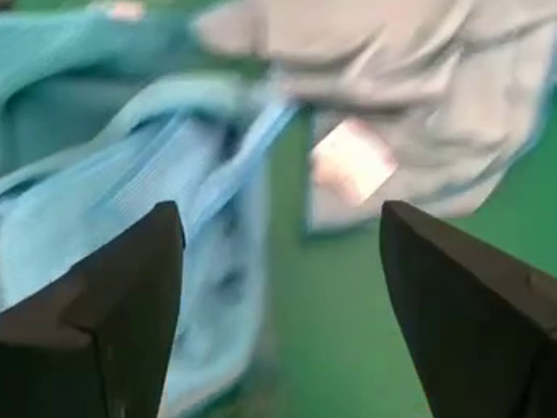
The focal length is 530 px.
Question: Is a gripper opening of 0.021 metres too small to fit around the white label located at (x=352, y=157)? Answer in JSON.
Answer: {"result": true}

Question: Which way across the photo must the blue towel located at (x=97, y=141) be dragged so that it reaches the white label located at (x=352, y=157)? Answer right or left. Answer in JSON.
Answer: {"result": "right"}

